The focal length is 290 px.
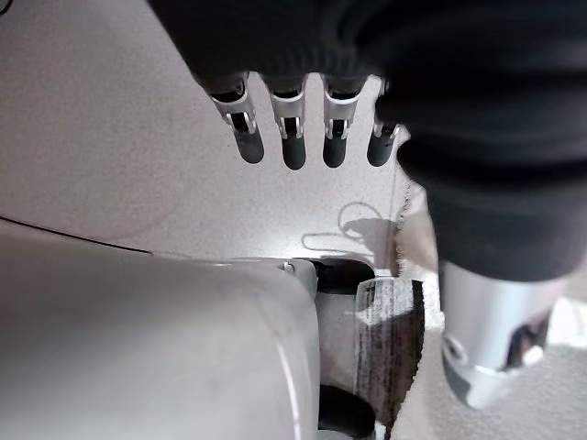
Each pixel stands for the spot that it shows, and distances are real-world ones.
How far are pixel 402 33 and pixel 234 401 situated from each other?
15.8 cm

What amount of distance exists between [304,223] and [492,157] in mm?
671

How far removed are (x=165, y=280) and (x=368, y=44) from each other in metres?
0.131

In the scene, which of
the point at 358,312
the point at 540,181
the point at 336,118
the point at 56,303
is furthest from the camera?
the point at 358,312

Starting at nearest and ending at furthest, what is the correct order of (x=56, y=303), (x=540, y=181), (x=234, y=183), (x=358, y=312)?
(x=540, y=181)
(x=56, y=303)
(x=358, y=312)
(x=234, y=183)

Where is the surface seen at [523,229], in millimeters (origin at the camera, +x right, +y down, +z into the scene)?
(62, -2, 79)

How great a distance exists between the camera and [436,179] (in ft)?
0.270

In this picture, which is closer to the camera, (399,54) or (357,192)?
(399,54)

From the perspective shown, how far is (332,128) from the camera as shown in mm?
200

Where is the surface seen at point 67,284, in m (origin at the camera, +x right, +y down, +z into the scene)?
(-0.087, 0.018, 0.107)

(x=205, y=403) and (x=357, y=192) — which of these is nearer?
(x=205, y=403)

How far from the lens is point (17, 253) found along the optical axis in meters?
0.105

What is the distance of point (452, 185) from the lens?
79 mm

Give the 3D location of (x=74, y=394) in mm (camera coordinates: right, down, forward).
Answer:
(-68, 48, 87)

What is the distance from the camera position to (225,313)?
161 millimetres

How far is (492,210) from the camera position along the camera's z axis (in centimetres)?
7.7

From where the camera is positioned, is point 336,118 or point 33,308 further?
point 336,118

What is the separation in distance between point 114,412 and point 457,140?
0.131m

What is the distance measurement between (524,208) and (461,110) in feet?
0.099

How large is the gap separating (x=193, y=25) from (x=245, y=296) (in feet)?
0.474

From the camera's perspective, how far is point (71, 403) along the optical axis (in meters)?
0.085

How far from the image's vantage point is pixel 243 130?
0.180m

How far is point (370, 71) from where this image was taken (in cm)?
8.0
